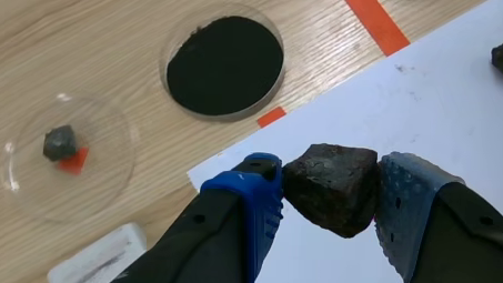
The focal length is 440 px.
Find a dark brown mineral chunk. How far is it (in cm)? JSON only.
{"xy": [332, 184], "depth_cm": 13.3}
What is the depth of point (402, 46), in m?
0.308
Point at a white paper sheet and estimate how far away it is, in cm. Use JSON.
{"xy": [489, 143], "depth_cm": 28.4}
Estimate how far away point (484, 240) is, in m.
0.094
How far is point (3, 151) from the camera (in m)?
0.307
